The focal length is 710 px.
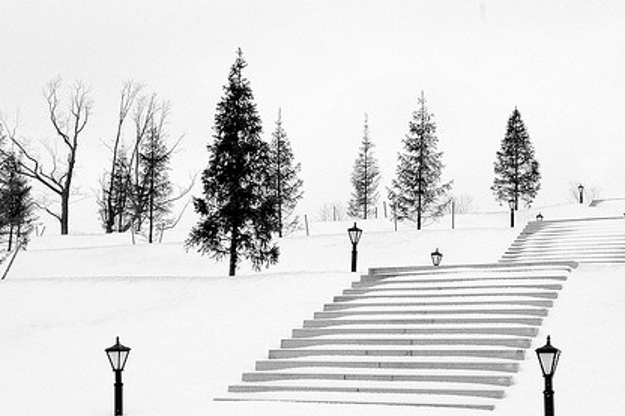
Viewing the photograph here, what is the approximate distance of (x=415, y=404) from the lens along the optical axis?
32.2ft

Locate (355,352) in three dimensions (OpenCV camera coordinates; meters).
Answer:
(0.73, 2.46, 11.97)

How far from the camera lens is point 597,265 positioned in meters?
15.6

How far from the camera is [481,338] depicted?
11575mm

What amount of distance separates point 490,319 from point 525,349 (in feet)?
4.12

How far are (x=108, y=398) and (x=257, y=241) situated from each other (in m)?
17.5

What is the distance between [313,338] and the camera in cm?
1299

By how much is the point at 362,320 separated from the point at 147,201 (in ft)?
129

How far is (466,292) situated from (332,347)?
3382mm

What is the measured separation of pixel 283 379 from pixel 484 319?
12.2 feet

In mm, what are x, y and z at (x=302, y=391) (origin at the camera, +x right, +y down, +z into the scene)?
(-153, 2886, 11058)

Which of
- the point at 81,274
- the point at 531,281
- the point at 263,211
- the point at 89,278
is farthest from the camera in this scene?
the point at 81,274

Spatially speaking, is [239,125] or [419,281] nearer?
[419,281]

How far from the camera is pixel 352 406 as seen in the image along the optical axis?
32.7ft

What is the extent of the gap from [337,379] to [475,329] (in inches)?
103

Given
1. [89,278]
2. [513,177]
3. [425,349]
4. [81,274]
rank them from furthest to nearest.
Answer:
1. [513,177]
2. [81,274]
3. [89,278]
4. [425,349]

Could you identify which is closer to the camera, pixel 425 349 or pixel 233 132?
pixel 425 349

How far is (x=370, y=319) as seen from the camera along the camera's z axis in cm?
1345

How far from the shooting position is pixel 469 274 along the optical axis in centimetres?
1548

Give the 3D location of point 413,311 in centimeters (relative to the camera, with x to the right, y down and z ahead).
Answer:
(194, 198, 1337)

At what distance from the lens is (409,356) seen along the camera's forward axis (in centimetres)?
1146

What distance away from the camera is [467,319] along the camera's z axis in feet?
40.9

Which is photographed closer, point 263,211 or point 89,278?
point 89,278
